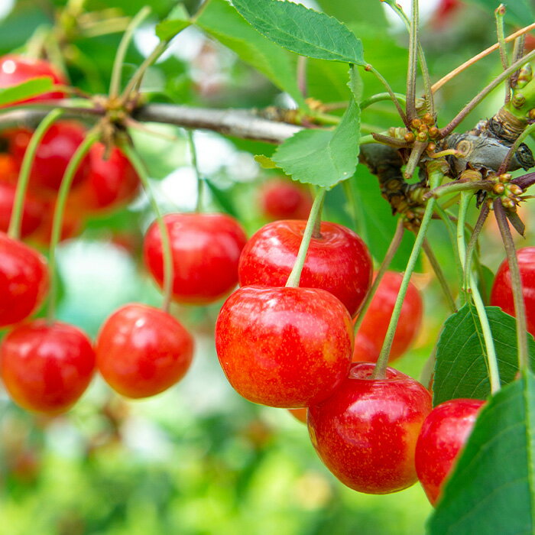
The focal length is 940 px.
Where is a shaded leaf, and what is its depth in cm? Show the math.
Pixel: (322, 152)
Edges: (284, 172), (358, 133)
Apparent span = √((358 - 284)² + (172 - 133)²) = 84 px
True span ≈ 1.5 cm
Distance = focal length · true span / apparent span = 940 · 1.5 / 84 = 16.8 cm
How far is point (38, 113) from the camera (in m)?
0.257
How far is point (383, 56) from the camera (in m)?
0.245
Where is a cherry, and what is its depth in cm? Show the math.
Pixel: (284, 345)
Edges: (215, 335), (350, 352)
Apparent span = √((350 - 215)² + (352 - 335)²) = 136 px
True span ≈ 2.3 cm
Distance = focal length · true span / apparent span = 940 · 2.3 / 136 = 15.9 cm
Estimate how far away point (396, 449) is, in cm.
15.9
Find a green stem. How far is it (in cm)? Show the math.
Pixel: (406, 280)
Edges: (377, 377), (439, 171)
Apparent span = √((439 - 377)² + (377 - 171)²) = 215 px
True span ≈ 3.8 cm
Distance = focal length · true span / apparent span = 940 · 3.8 / 215 = 16.6 cm
